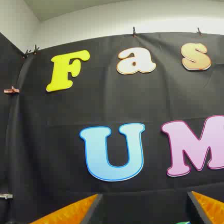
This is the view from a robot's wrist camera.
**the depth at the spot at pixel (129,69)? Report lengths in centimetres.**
The depth is 106.3cm.

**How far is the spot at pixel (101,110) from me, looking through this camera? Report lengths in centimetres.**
98.2cm or so.

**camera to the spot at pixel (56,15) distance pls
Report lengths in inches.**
It's roughly 77.4in from the lens.

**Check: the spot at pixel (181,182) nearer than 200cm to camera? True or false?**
True

